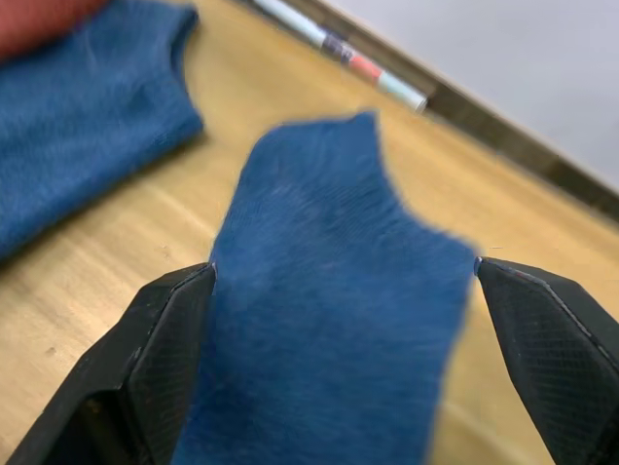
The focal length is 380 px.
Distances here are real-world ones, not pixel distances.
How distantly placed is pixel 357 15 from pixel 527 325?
0.187m

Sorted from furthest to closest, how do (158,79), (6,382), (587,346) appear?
1. (158,79)
2. (6,382)
3. (587,346)

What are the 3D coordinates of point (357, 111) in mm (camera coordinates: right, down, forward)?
(24, -60, 187)

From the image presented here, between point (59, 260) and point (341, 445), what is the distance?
0.108 metres

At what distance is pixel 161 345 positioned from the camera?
0.220 ft

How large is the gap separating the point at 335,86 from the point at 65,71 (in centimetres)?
12.1

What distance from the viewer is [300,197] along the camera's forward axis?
142 millimetres

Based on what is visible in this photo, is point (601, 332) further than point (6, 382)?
No

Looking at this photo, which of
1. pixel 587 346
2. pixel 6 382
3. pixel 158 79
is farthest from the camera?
pixel 158 79

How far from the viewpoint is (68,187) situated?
0.126 m

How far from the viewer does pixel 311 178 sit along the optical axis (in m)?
0.148

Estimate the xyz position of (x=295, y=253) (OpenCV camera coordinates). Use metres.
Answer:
(-0.005, 0.007, 0.129)

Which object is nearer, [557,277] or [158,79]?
[557,277]

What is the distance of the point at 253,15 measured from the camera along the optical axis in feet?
0.677

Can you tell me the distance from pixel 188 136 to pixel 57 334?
88mm

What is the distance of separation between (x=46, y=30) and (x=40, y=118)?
4.2cm

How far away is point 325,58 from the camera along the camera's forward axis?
0.663 ft

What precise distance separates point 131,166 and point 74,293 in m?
0.048

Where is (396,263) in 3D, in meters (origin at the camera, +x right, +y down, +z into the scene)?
(0.032, 0.011, 0.138)

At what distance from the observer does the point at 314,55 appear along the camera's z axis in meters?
0.202

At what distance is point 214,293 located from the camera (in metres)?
0.115

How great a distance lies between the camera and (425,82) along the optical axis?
0.204m

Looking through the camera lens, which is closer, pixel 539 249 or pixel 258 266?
pixel 258 266
